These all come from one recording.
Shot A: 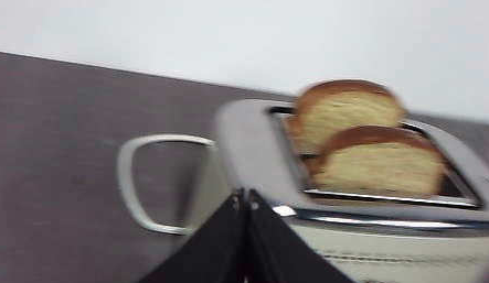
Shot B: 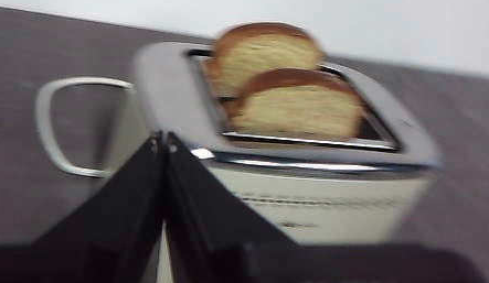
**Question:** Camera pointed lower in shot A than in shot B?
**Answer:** no

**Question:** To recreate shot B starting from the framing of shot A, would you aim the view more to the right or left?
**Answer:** right

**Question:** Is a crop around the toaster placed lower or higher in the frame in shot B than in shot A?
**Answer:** higher

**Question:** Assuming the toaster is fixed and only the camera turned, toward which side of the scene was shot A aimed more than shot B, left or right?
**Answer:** left

